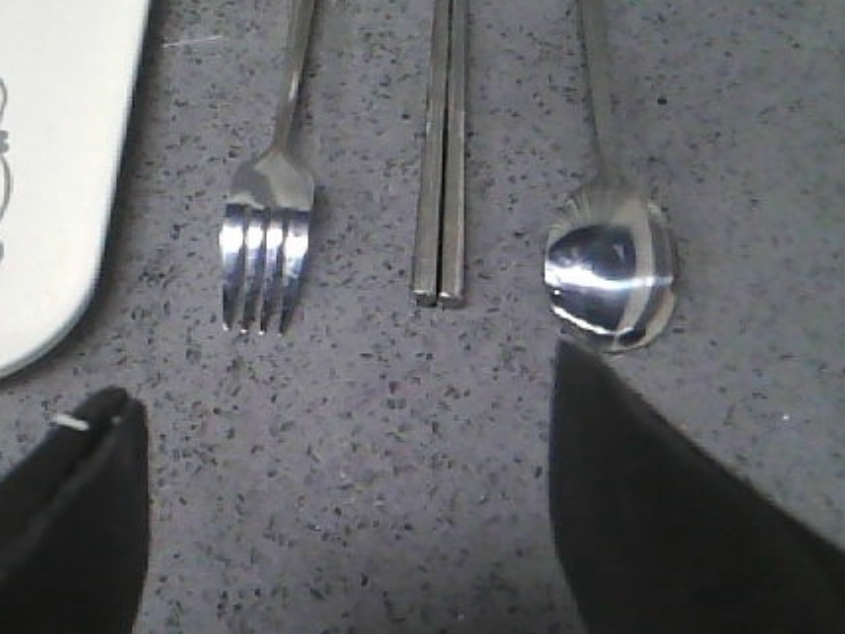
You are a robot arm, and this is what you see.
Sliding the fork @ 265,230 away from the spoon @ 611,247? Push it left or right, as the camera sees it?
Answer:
Left
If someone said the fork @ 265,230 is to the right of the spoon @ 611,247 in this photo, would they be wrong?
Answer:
Yes
